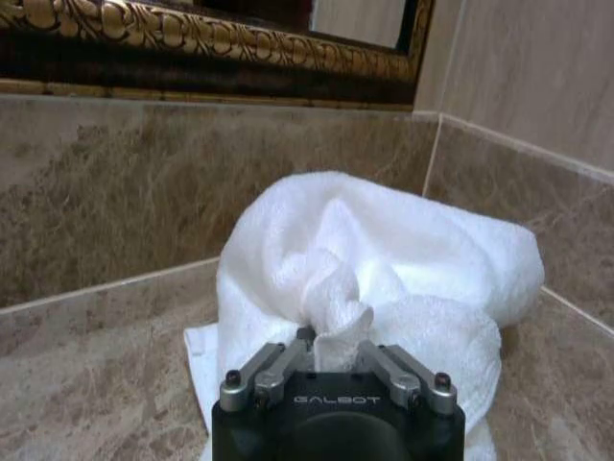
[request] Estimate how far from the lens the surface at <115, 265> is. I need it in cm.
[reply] Approx. 27.3 centimeters.
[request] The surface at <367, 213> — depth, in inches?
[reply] Approx. 9.8 inches.
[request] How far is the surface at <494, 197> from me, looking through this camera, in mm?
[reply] Approx. 421 millimeters.
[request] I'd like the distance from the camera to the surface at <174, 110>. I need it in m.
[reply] Approx. 0.262 meters.
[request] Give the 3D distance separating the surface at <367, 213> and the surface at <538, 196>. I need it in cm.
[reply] Approx. 27.1 centimeters.
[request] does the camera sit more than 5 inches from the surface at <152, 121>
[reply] Yes.
